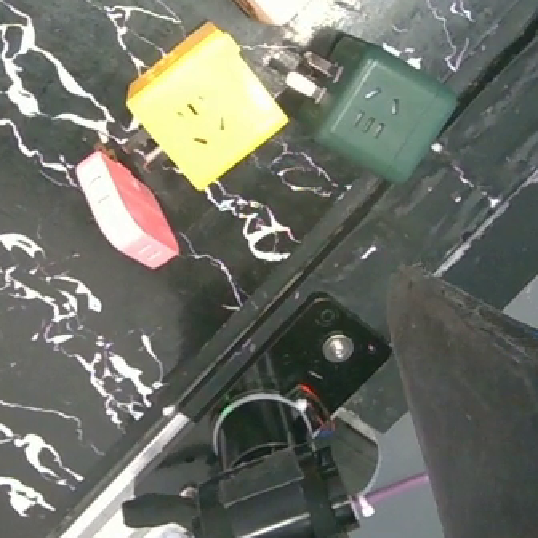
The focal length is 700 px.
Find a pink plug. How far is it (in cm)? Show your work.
Position in the image: (122, 202)
Opposite edges: (89, 157), (161, 265)
Size in the image = √((161 − 89)² + (265 − 157)²) = 130 px
Actual size ≈ 7.0 cm
Distance from the camera = focal length × actual size ÷ size in the image = 700 × 7.0 ÷ 130 = 37.7 cm
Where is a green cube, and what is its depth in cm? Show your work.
Position in the image: (381, 111)
Opposite edges: (330, 85), (432, 140)
Size in the image = √((432 − 330)² + (140 − 85)²) = 116 px
Actual size ≈ 6.0 cm
Distance from the camera = focal length × actual size ÷ size in the image = 700 × 6.0 ÷ 116 = 36.2 cm
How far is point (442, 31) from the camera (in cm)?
39.6
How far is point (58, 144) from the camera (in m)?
0.405
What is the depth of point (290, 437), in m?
0.401
